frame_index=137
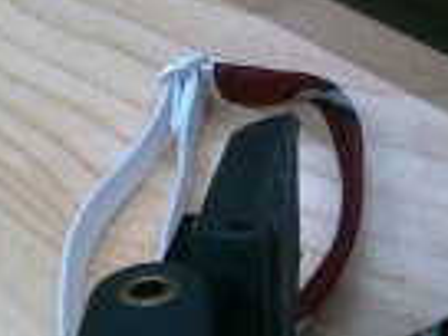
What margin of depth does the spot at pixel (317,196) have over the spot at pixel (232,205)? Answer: 0.070 m.
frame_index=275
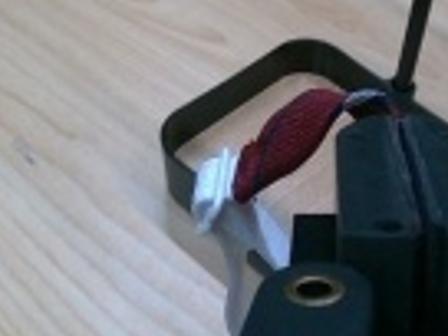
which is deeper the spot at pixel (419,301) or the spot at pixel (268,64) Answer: The spot at pixel (268,64).
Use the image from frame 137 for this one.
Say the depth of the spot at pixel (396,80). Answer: 0.158 m.
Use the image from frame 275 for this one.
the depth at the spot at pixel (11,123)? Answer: 0.335 m.
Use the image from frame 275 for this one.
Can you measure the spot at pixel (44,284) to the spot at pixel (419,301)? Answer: 0.221 m.
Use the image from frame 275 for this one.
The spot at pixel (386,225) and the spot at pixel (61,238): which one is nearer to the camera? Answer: The spot at pixel (386,225).
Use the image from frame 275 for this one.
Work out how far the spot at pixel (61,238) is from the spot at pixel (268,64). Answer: 0.115 m.
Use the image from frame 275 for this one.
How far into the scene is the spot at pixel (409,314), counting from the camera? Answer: 0.079 m.
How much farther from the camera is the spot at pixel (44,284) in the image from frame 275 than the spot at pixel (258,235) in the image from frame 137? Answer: 0.209 m.
